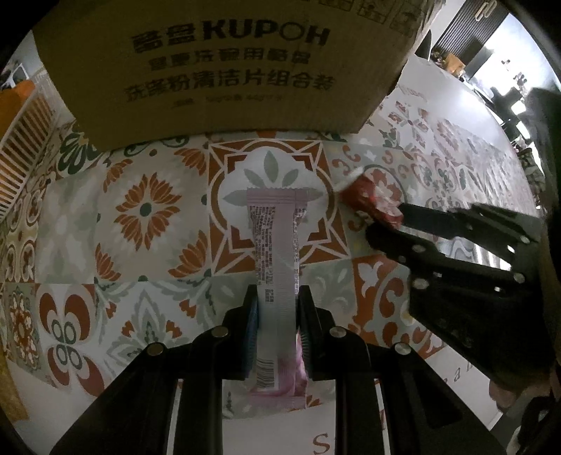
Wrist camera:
Q1. How far off is the point at 433,261 from whoever took this picture?
A1. 8.5 centimetres

Q2. Does the point at 268,319 fall at a range of less than 20 centimetres from the camera? Answer yes or no.
A2. yes

Q3. Which one is less deep in the scene, the point at 302,103 or the point at 216,344?
A3. the point at 216,344

Q4. Less than 7 centimetres from the camera: is that where the point at 362,213 is? Answer yes or no.
A4. no

